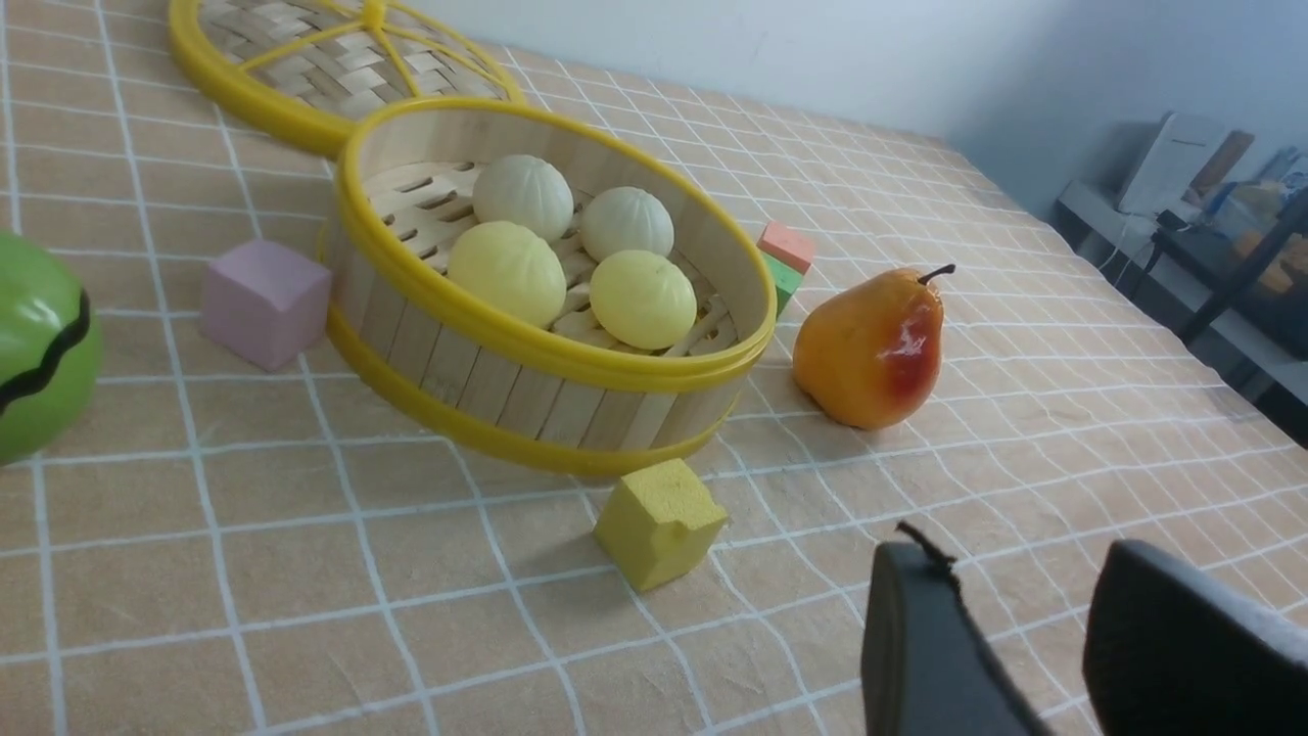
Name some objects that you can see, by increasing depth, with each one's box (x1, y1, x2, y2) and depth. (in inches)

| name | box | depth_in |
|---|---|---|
| green round fruit | [0, 232, 102, 465] | 10.7 |
| pink cube block | [200, 240, 331, 372] | 14.1 |
| yellow cube block | [594, 459, 728, 592] | 14.1 |
| bamboo steamer basket | [320, 98, 776, 475] | 15.0 |
| red yellow pear | [792, 265, 954, 430] | 19.8 |
| woven bamboo steamer lid | [169, 0, 523, 158] | 20.9 |
| green cube block | [761, 252, 803, 316] | 23.0 |

